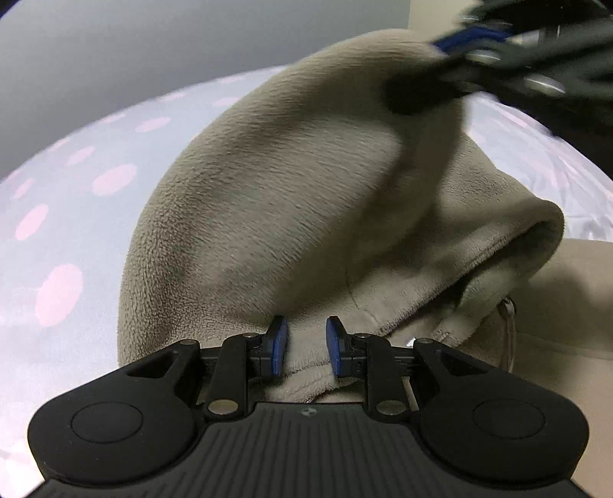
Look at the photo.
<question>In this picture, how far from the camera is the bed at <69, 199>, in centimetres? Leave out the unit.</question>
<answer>28.4</answer>
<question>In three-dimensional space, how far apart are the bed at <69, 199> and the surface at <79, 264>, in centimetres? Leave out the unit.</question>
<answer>14.9</answer>
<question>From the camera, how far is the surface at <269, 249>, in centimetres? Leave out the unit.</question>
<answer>11.9</answer>
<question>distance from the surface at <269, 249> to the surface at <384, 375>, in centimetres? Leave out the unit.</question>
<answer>6.8</answer>
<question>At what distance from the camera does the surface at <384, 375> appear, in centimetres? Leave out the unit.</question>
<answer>7.7</answer>
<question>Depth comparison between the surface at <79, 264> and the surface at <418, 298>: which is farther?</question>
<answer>surface at <79, 264></answer>
